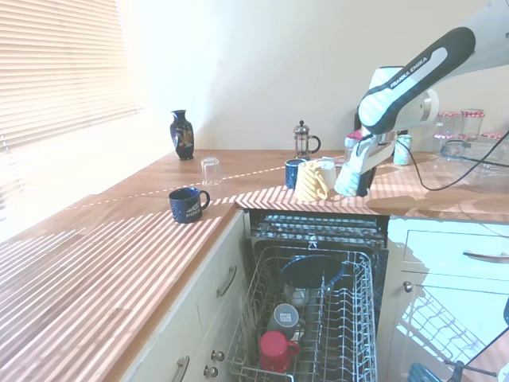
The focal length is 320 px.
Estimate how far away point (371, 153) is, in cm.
82.1
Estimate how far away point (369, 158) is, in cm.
81.6
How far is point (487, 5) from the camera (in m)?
0.501
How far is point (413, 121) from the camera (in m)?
0.683
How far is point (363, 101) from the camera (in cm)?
69.1
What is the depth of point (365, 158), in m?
0.798
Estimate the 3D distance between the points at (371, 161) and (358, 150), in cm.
6.8
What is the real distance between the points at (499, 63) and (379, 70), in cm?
26.0
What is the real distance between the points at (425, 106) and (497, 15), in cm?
21.2
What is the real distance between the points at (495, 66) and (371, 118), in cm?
21.6
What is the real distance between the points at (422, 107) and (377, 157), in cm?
20.1
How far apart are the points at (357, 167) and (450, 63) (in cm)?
32.0
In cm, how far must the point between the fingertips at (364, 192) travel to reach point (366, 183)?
3.9
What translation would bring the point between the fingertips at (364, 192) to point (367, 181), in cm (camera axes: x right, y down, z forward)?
-0.6, -3.1, -3.5
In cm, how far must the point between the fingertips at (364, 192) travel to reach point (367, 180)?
5.2
